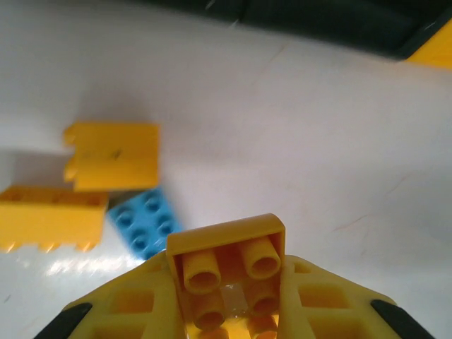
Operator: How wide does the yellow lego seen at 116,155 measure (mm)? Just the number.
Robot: 37
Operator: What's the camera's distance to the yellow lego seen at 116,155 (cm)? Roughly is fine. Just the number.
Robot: 13
